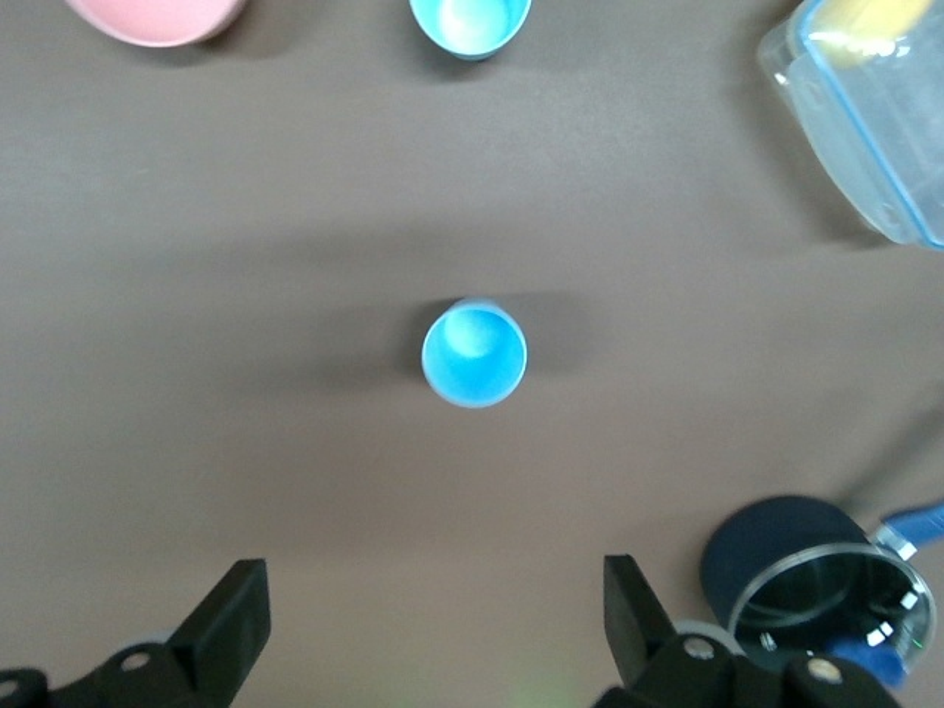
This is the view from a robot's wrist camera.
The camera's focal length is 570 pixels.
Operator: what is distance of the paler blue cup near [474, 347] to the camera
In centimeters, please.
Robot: roughly 49.2 cm
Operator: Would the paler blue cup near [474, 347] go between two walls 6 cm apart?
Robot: no
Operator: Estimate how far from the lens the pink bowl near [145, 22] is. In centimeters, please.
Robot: roughly 40.1 cm
